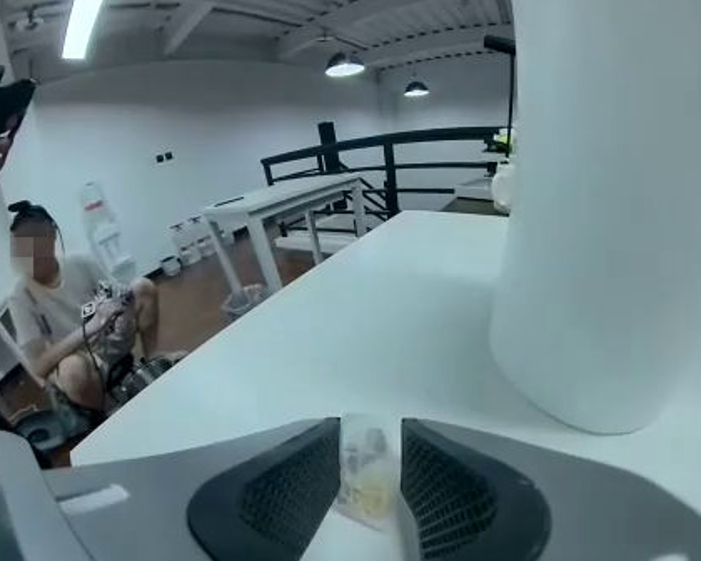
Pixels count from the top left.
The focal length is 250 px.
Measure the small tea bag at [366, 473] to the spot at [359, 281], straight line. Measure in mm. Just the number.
205

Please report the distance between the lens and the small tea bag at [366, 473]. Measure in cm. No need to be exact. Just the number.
11

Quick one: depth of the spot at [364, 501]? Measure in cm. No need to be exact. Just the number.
10

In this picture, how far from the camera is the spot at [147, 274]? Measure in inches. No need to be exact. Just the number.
115

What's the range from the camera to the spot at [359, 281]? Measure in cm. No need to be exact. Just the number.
29

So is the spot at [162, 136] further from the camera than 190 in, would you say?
no

